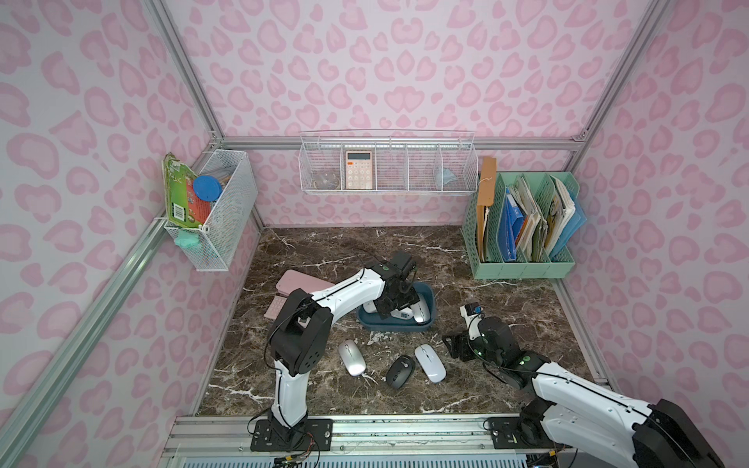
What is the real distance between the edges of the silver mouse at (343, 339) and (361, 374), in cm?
11.6
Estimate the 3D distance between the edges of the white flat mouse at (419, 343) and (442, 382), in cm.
12.2
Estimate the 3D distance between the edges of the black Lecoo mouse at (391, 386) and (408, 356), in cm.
9.4
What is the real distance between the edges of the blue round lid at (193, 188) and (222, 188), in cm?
7.3
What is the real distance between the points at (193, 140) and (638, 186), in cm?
126.4
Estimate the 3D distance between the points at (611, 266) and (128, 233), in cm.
129.1
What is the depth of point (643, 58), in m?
0.77
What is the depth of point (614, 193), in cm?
88.5
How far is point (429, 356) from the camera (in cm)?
85.8
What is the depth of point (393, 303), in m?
0.80
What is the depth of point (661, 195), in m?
0.73
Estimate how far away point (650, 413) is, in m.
0.44
